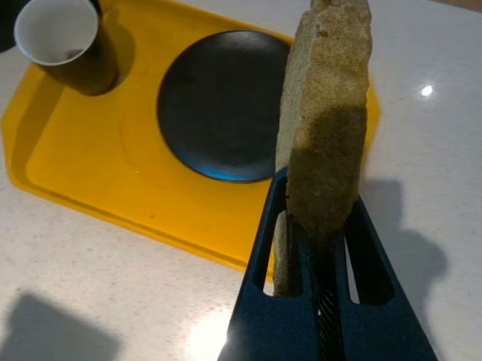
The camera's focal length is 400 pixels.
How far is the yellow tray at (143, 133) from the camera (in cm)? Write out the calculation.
Actual span ~ 29.9 cm
Opposite edges: (113, 223), (186, 5)
Apparent span = sqrt((186 - 113)**2 + (223 - 5)**2) = 230 px
Distance from the camera = focal length * actual span / apparent span = 400 * 29.9 / 230 = 52.0 cm
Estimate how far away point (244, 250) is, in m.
0.472
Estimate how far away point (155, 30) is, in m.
0.532
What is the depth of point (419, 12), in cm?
54.0
